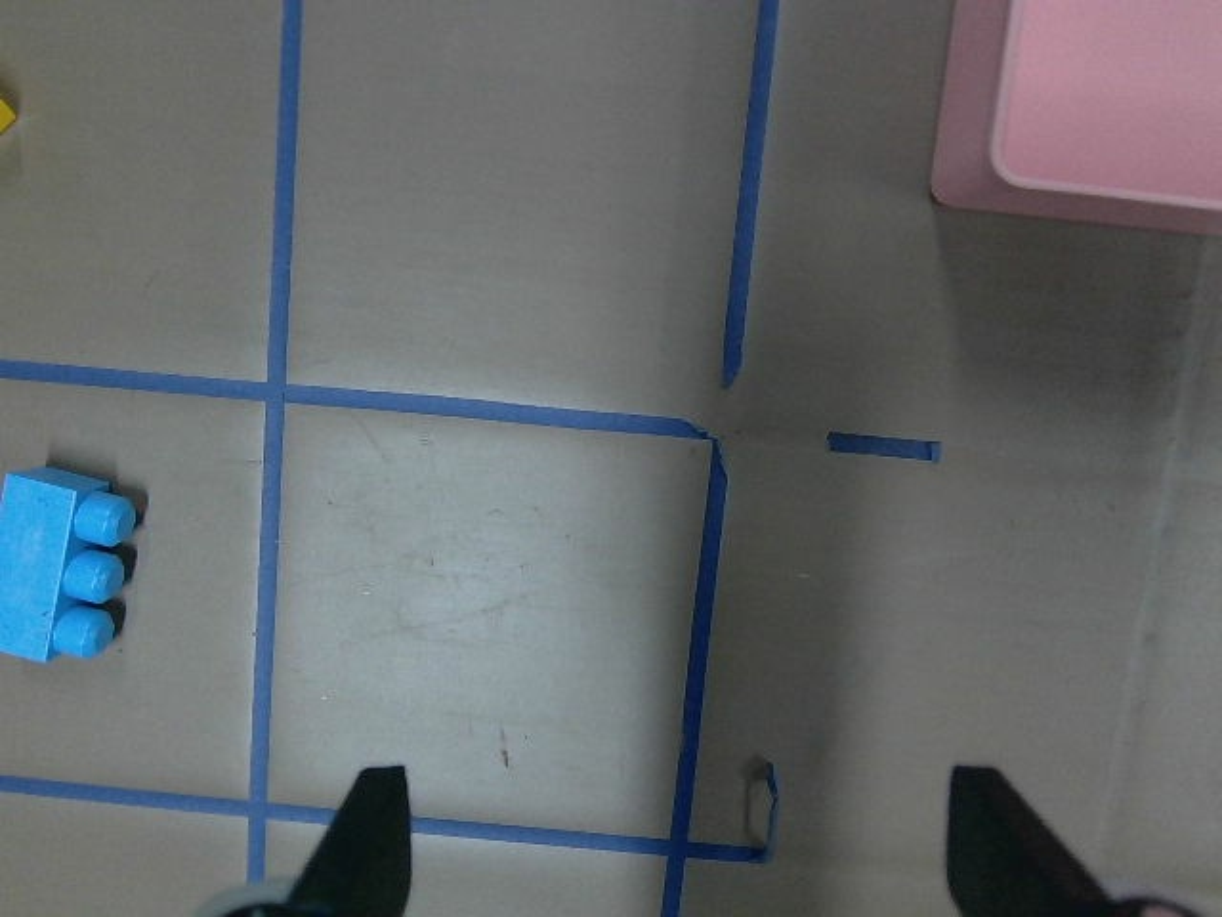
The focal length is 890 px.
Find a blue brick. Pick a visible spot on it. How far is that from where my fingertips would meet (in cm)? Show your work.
Where the fingertips would meet: at (684, 779), depth: about 16.0 cm
Blue brick: at (62, 516), depth: about 45.1 cm
Ahead = object depth - fingertip depth = 45.1 - 16.0 = 29.1 cm
Right of the fingertips: about -29.5 cm
Down from the fingertips: about -3.0 cm
Straight-line distance = sqrt(ahead^2 + right^2 + down^2) = sqrt(29.1^2 + (-29.5)^2 + (-3.0)^2) = 41.5 cm
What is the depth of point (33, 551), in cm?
45.3
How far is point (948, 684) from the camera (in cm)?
48.8
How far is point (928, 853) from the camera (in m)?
0.500
